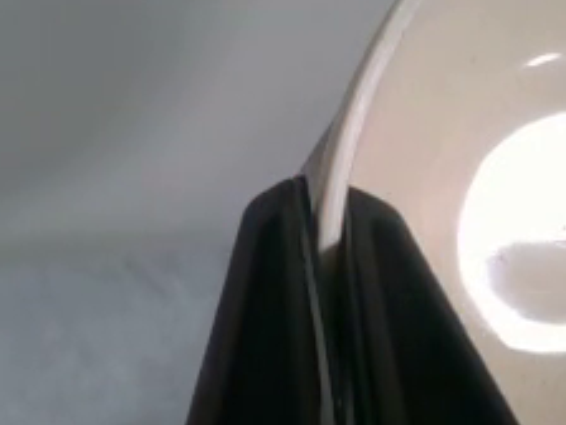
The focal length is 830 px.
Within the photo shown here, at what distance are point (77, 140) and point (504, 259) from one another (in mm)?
292

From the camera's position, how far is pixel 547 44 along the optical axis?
0.171 metres

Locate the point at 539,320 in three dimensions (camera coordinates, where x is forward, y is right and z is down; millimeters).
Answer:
(189, 58, 25)

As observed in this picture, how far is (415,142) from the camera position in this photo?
16.4cm

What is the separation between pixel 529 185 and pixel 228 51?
209mm

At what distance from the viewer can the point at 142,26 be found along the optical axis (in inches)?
13.00

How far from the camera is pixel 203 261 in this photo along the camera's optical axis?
77.1 centimetres

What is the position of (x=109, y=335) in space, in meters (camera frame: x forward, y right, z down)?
(0.726, -0.154, 0.109)

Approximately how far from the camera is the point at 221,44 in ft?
1.176

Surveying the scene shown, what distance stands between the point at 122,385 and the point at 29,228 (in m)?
0.213

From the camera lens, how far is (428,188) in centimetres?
17.3

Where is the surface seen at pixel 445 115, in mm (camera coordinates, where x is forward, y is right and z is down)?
(167, 32, -19)

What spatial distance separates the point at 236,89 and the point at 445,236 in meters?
0.244

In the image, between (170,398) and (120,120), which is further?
(170,398)

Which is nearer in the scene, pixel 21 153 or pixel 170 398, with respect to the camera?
pixel 21 153

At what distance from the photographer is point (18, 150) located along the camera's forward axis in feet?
1.393

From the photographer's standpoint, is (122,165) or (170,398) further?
(170,398)

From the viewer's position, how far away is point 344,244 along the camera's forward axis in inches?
4.32

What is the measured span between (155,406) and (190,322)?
8.1cm

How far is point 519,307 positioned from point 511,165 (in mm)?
32

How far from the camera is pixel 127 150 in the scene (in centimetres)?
45.5
